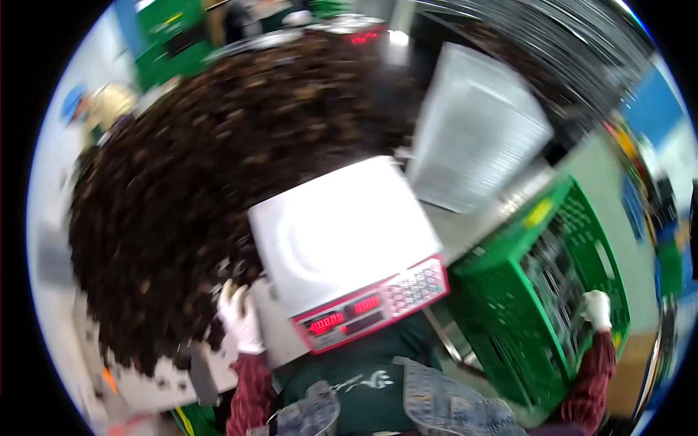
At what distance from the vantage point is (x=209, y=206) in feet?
1.421

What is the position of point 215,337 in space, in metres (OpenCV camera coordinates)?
(-0.357, 0.252, 0.384)

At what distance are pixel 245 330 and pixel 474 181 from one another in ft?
1.869

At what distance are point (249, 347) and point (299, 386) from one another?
14.6cm

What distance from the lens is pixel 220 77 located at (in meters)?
0.348

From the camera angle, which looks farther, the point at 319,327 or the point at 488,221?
the point at 488,221

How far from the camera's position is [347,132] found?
49.8 cm

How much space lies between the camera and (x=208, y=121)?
1.179 ft

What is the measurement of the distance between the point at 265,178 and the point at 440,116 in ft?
1.329

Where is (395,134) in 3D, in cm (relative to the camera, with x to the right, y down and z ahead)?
(7.4, -26.3, 57.5)

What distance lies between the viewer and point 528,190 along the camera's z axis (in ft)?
1.968

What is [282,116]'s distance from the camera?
0.409m

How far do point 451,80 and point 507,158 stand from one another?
18.3 cm

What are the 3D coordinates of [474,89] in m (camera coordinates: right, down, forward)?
(0.166, -0.220, 0.272)

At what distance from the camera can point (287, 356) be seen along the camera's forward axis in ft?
1.351

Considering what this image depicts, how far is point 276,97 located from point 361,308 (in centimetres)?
46.3

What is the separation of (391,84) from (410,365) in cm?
67.5

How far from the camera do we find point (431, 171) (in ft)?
1.597

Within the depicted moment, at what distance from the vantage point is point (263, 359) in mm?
380

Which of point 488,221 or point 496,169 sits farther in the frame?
point 488,221
